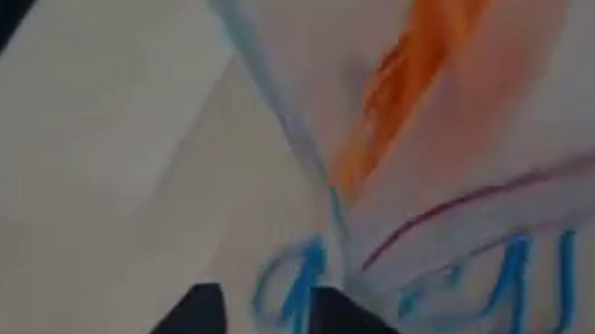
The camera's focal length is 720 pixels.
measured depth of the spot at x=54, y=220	0.341 meters
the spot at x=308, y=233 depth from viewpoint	0.327 meters
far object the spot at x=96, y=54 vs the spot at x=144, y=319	The spot at x=96, y=54
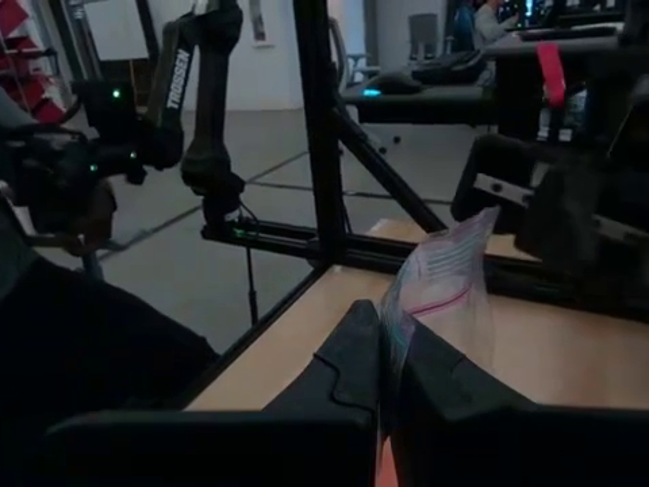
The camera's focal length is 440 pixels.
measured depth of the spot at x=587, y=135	0.311 meters
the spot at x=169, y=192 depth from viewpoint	3.585 meters
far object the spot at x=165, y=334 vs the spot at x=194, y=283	The spot at x=194, y=283
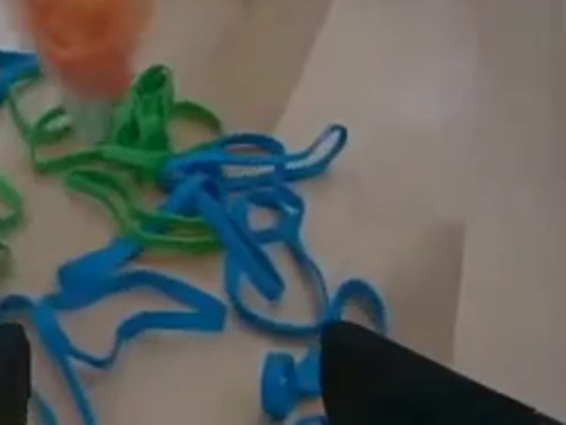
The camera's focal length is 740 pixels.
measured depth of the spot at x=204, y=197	0.294 meters
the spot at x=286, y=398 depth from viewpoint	0.233 meters
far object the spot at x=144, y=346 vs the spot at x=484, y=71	The spot at x=484, y=71
